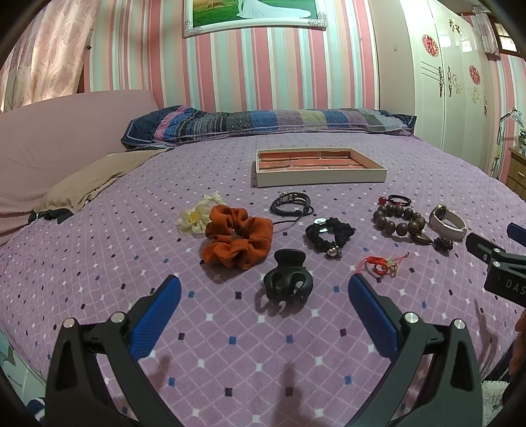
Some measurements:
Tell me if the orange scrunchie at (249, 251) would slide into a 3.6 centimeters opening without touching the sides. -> no
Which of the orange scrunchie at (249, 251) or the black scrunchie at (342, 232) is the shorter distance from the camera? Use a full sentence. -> Out of the orange scrunchie at (249, 251) and the black scrunchie at (342, 232), closest to the camera is the orange scrunchie.
